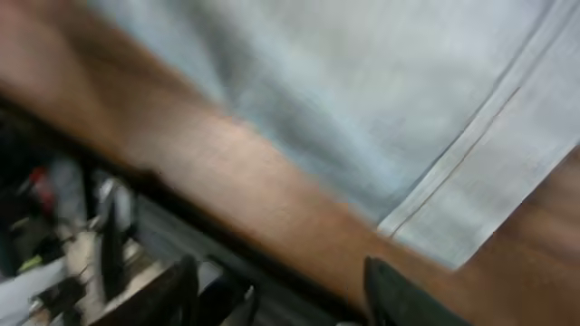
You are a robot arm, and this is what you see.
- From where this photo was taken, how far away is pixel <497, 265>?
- 5.4 in
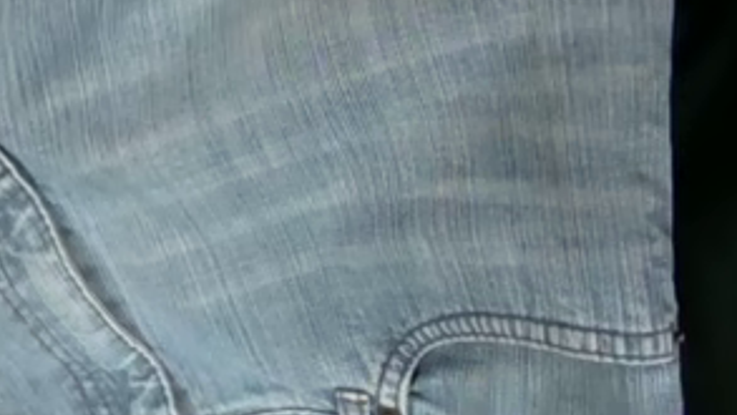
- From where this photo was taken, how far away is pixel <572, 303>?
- 11.1 in
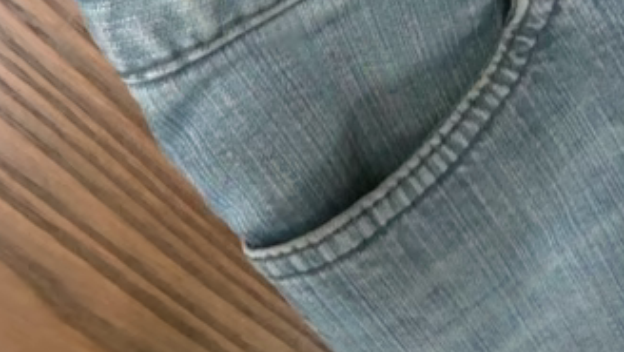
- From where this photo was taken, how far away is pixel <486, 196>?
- 6.2 in
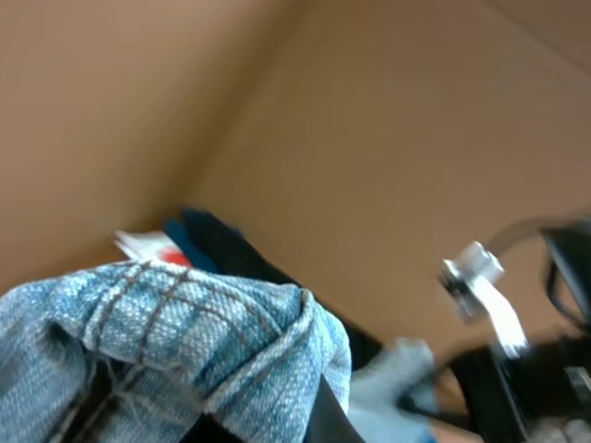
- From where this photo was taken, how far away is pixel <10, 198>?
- 16.2 in
